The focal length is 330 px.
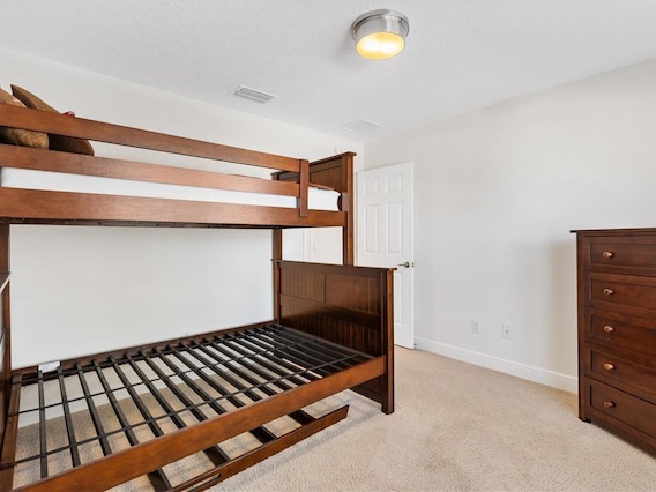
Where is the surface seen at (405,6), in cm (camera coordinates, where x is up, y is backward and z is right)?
(117, -162, 38)

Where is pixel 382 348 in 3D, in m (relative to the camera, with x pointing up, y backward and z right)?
(-0.64, -2.09, 0.35)

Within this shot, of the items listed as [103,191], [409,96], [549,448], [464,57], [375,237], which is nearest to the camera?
[103,191]

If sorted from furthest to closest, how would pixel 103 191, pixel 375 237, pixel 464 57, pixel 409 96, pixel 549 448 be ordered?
pixel 375 237, pixel 409 96, pixel 464 57, pixel 549 448, pixel 103 191

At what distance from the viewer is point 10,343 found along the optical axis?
77.1 inches

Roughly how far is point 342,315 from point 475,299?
1394mm

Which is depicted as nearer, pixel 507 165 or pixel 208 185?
pixel 208 185

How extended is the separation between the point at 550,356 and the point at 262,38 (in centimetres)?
300

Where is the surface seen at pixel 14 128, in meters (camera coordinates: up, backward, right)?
(0.45, -1.29, -1.19)

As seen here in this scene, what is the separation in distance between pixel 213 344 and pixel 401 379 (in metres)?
1.49

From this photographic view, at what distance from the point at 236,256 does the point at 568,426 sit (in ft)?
8.58

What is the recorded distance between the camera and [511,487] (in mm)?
1475

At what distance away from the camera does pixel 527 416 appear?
2.09 metres

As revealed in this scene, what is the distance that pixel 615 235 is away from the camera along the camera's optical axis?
6.05 feet

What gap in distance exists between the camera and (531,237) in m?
2.64

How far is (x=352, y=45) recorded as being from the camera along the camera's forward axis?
196cm

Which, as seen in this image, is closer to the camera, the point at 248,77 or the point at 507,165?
the point at 248,77

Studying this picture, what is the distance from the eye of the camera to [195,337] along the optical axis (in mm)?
2451

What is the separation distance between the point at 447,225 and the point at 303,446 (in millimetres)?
2312

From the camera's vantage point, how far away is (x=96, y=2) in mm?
1625

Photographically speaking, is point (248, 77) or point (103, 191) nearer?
point (103, 191)

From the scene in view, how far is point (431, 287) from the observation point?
3.34 meters

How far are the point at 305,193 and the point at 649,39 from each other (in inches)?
85.8
